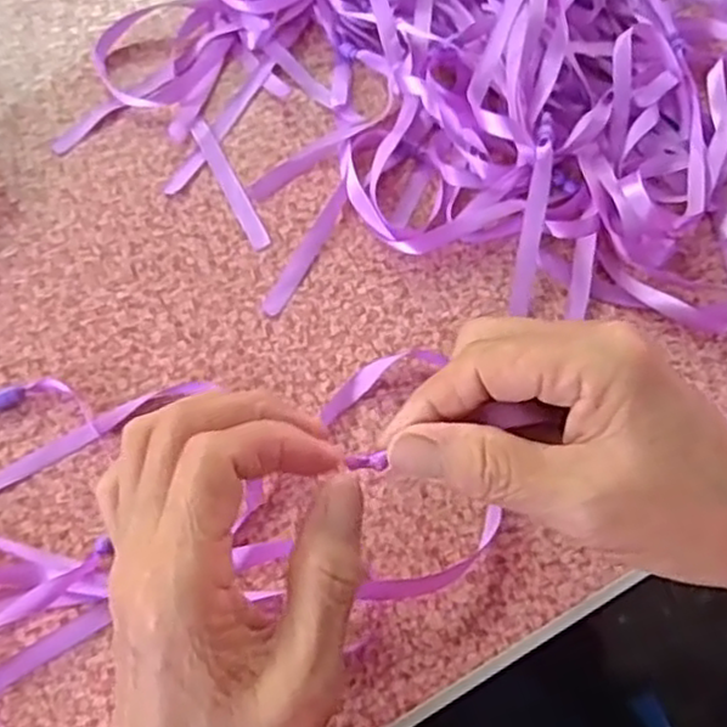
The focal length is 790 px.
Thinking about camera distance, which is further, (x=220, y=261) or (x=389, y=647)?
(x=220, y=261)

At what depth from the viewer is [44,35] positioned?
1.579 feet

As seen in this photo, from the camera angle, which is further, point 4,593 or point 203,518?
point 4,593

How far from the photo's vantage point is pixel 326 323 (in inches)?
15.73

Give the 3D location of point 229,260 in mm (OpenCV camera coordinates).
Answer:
(-70, -56, 415)

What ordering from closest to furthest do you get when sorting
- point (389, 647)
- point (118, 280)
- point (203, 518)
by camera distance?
1. point (203, 518)
2. point (389, 647)
3. point (118, 280)

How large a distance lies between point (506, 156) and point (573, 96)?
0.059m

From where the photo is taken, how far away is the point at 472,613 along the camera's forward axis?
34.2cm

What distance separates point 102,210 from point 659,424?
31.8 centimetres

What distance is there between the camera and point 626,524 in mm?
234

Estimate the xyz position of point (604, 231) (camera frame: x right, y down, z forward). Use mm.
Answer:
(126, -70, 402)

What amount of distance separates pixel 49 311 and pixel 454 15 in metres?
0.290

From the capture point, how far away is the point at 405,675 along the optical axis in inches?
13.13

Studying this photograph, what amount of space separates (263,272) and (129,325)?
0.072 m

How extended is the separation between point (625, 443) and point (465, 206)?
213 mm

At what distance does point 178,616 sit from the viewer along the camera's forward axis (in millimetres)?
231

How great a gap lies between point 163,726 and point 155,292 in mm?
226

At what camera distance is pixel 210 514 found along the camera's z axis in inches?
9.36

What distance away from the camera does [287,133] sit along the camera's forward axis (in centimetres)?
44.8

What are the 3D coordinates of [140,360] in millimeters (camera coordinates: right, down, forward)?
(-109, -4, 394)

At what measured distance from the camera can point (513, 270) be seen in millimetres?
404

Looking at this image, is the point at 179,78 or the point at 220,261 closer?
the point at 220,261

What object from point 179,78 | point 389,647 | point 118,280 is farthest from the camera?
point 179,78
